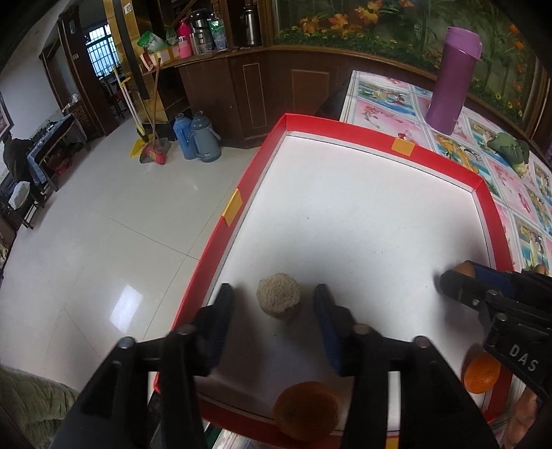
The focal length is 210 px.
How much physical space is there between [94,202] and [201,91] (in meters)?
1.329

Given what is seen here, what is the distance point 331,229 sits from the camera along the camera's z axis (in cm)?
15.3

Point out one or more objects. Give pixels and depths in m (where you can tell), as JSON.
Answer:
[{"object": "red-rimmed white tray", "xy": [345, 130], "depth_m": 0.194}, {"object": "tall purple flask", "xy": [450, 79]}, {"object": "rough beige fruit", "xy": [278, 299], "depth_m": 0.111}, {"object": "green leafy vegetable", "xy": [511, 152]}]

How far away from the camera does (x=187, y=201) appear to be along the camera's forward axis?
123.7cm

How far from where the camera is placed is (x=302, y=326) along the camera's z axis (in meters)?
0.118

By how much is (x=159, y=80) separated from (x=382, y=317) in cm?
189.1

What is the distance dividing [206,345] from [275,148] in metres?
0.178

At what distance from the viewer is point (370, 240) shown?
0.147 m

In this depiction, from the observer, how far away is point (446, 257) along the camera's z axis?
13.5cm

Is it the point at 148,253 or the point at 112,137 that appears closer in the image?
the point at 148,253

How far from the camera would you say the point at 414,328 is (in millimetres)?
110

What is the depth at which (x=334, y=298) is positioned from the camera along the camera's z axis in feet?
0.413

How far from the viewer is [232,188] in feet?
4.127

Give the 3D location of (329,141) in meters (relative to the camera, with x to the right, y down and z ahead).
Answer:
(0.060, -0.099, 0.207)

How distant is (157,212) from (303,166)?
1.281 m

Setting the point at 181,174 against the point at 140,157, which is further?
the point at 140,157

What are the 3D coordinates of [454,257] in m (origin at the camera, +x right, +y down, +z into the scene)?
(0.156, 0.021, 0.134)

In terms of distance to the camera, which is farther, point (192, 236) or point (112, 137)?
point (112, 137)
